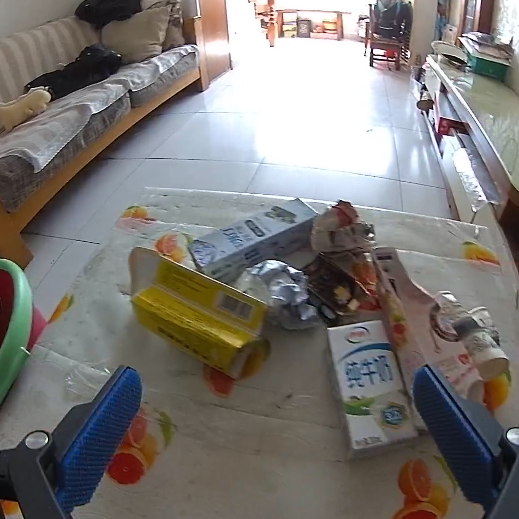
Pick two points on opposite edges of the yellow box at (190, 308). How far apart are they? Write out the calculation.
Actual span ~ 7.1 cm
Endpoints: (174, 345), (206, 276)
Apparent span = sqrt((206 - 174)**2 + (345 - 276)**2) = 76 px
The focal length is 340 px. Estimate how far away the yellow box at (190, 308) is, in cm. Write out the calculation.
Depth = focal length * actual span / apparent span = 340 * 7.1 / 76 = 31.8 cm
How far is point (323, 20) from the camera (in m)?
3.74
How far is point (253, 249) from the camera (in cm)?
35.8
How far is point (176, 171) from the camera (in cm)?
139.3
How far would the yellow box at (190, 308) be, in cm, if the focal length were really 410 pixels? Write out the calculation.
Depth = focal length * actual span / apparent span = 410 * 7.1 / 76 = 38.3 cm
